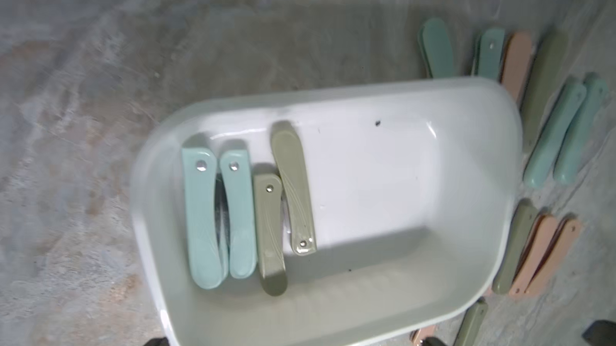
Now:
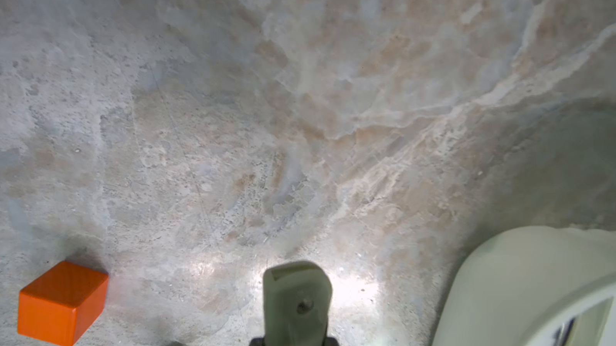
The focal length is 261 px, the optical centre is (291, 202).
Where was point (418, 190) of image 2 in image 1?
[105, 99]
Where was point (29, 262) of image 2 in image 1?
out of view
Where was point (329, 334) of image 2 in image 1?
[85, 261]
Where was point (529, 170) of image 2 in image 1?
[200, 66]
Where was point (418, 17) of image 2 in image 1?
out of view
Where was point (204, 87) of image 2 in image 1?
out of view
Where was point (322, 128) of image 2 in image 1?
out of view
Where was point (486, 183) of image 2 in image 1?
[167, 83]
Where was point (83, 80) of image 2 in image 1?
out of view
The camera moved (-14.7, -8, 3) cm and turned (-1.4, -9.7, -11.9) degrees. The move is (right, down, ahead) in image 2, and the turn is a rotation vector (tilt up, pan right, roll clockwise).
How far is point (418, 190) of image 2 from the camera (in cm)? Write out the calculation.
Match in image 1: (105, 99)
Lens distortion: small
Corrected for the turn = (105, 99) rotated by (1.4, 9.7, 11.9) degrees = (186, 72)
Parallax in x = 186 - 418 = -232 px
Pixels from centre = 186 - 291 = -105 px
Depth = (focal length * move right - pixels from centre * move ahead) / parallax = (261 * (-14.7) - (-105) * 3) / (-232) = (-3836.7 - (-315)) / (-232) = -3521.7 / (-232) = 15.2 cm
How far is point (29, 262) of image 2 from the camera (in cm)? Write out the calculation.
Match in image 1: out of view, so can't triangulate
Estimated depth ~ 16.1 cm
